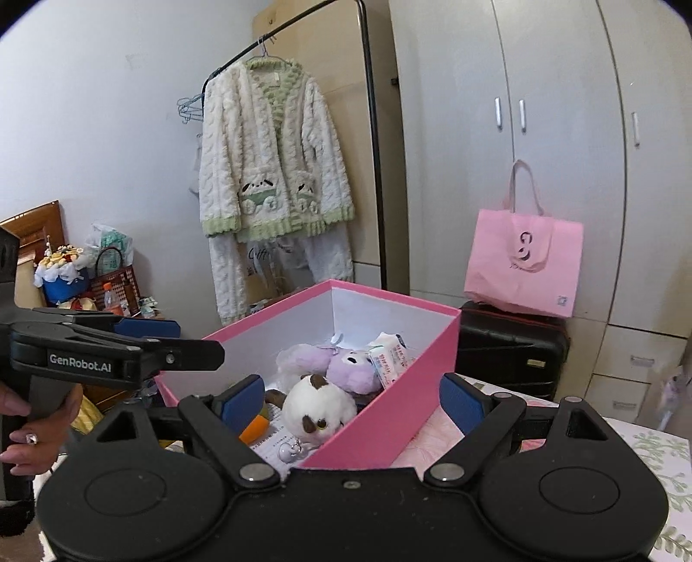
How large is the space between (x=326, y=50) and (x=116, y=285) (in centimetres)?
127.8

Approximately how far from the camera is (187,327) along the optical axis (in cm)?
150.5

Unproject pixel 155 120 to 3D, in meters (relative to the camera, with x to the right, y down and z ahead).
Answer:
(-0.891, -0.854, 1.090)

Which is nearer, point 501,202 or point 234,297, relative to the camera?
point 501,202

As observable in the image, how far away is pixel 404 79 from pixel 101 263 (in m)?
1.326

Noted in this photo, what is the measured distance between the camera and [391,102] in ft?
3.622

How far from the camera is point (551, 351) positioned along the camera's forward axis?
2.310ft

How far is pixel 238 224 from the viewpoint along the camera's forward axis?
3.037 ft

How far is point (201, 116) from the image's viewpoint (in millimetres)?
1097

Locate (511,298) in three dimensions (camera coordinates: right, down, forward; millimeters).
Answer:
(428, -22, 786)

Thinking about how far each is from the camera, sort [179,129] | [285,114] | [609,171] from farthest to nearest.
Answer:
[179,129], [285,114], [609,171]

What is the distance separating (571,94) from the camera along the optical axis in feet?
1.932

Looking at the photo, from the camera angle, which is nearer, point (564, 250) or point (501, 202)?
point (564, 250)

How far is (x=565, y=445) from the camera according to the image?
5.8cm

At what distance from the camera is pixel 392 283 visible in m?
1.354

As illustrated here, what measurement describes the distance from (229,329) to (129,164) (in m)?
1.290

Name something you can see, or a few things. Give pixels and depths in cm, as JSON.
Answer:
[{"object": "tissue pack", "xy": [389, 355], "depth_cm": 32.2}, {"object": "fluffy cardigan", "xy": [273, 156], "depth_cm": 95.1}, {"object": "pink tote bag", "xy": [526, 264], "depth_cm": 76.4}, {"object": "black suitcase", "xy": [510, 350], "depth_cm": 76.1}, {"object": "purple plush", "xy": [346, 365], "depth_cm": 31.6}]

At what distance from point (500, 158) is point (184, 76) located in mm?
1444
